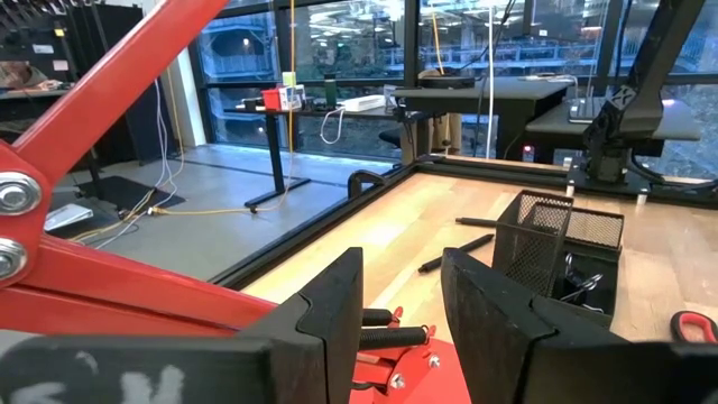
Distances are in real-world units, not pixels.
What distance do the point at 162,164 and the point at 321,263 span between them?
4138 millimetres

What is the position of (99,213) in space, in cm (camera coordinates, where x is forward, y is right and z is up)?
(284.3, -207.9, -6.9)

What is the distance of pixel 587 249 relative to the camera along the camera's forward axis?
1.539ft

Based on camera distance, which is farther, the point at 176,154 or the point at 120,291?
the point at 176,154

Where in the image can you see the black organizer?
[561,240]

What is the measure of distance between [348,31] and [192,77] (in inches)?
79.03

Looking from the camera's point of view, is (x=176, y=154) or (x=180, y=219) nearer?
(x=180, y=219)

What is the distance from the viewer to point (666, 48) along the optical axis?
0.524 m

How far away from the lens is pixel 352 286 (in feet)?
0.262

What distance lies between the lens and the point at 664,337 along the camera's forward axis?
0.329 m

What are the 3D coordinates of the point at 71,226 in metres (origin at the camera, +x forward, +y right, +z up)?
(2.650, -2.147, -0.156)

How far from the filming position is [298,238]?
1.634ft

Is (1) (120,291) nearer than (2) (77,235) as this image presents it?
Yes

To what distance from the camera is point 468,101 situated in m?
1.036

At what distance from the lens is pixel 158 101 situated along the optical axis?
148.84 inches

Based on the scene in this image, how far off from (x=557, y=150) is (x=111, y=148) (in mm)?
4076

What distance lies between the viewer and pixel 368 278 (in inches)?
16.83

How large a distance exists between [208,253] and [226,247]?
109 mm
